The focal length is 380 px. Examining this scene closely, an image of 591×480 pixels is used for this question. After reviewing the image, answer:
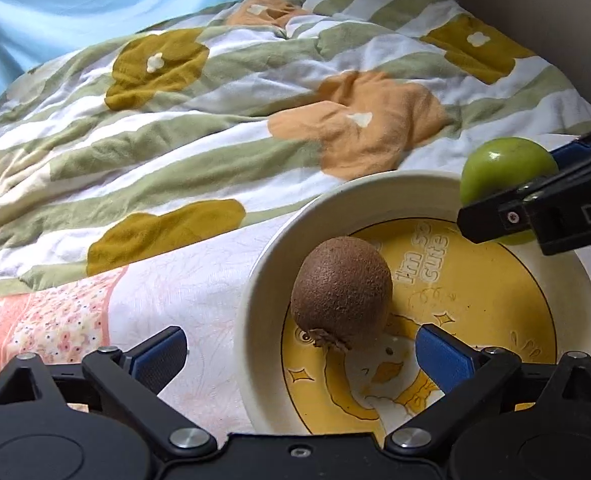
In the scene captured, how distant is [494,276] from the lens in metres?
0.21

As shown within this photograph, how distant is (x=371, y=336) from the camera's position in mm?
181

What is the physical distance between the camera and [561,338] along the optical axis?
0.572ft

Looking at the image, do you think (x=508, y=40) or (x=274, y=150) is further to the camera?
(x=508, y=40)

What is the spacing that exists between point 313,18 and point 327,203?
0.77 m

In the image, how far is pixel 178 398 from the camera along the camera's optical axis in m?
0.20

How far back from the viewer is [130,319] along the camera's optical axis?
0.785 ft

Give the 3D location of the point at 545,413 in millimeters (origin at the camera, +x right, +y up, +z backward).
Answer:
(50, -35, -57)

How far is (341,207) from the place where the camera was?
230 mm

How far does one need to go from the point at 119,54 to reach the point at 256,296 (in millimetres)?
864

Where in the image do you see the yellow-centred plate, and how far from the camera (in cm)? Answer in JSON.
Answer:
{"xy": [578, 279], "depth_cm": 17.3}

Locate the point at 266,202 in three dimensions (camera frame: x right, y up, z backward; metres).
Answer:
(-0.039, 0.051, -0.510)

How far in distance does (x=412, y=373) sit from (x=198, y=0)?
4.499 ft

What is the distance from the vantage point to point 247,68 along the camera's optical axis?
2.130ft

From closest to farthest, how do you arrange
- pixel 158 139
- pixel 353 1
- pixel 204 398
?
1. pixel 204 398
2. pixel 158 139
3. pixel 353 1

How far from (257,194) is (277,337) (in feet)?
1.12

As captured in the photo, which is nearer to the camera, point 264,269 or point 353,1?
point 264,269

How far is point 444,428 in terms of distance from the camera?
0.06m

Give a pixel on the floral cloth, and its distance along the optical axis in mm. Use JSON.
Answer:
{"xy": [54, 323], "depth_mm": 247}
